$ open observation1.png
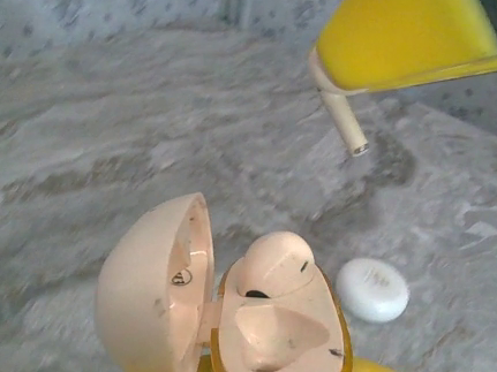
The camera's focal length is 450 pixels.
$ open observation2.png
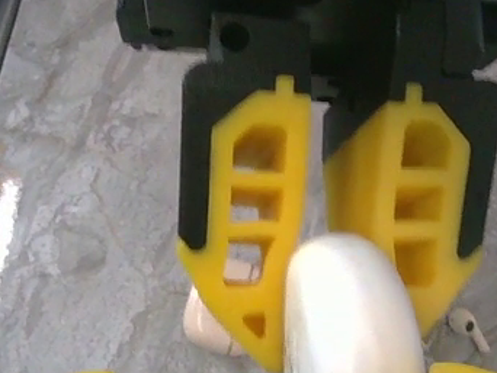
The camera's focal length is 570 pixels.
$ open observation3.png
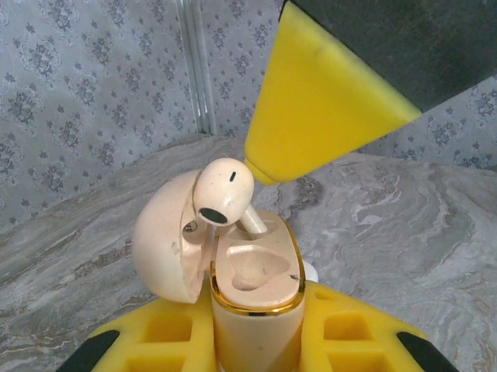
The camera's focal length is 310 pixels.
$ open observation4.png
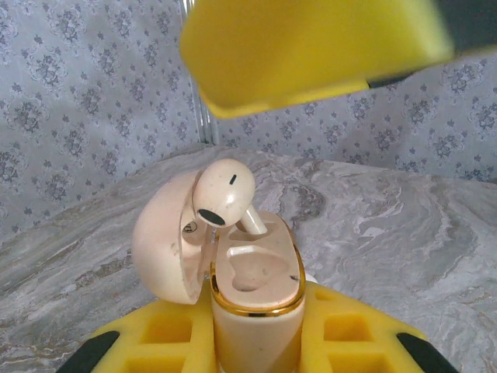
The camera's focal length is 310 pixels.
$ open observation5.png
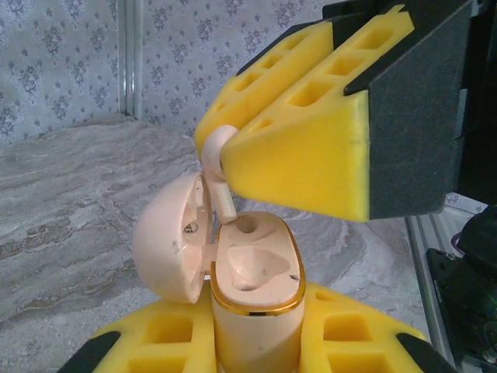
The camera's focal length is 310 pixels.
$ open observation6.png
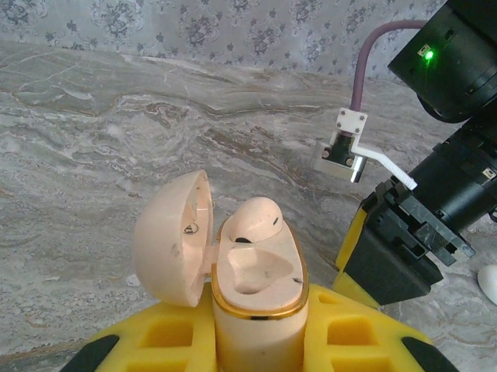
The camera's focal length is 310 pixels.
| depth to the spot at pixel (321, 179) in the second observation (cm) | 37.5 |
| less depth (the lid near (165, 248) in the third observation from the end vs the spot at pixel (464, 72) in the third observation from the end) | lid near (165, 248) in the third observation from the end |
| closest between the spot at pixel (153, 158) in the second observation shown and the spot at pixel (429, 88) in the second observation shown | spot at pixel (429, 88) in the second observation shown |
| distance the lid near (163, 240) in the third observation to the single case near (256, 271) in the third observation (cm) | 2.4 |
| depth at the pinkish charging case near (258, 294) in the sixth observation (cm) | 6.5 |
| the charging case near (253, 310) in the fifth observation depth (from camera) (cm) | 6.1 |
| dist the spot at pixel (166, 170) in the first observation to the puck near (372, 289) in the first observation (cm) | 20.0 |
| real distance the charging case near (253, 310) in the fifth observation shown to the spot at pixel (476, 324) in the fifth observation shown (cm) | 45.0 |
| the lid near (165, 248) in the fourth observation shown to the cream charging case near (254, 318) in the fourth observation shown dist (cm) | 2.3 |
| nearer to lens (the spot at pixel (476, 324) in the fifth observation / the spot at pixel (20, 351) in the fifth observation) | spot at pixel (20, 351) in the fifth observation |
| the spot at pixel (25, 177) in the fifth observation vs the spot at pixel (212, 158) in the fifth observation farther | spot at pixel (25, 177) in the fifth observation |
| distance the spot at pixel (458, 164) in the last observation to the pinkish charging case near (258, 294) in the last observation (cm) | 20.5 |
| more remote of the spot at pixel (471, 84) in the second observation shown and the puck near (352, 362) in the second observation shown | spot at pixel (471, 84) in the second observation shown |
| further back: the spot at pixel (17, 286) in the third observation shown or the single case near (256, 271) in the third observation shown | spot at pixel (17, 286) in the third observation shown |
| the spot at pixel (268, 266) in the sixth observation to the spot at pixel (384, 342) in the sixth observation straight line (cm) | 3.0 |
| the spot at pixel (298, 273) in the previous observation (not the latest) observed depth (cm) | 6.9 |
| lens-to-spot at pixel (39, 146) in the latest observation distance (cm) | 29.0 |
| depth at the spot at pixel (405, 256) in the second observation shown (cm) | 12.8 |
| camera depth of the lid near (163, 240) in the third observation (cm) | 6.6 |
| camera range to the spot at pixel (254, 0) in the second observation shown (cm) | 11.7 |
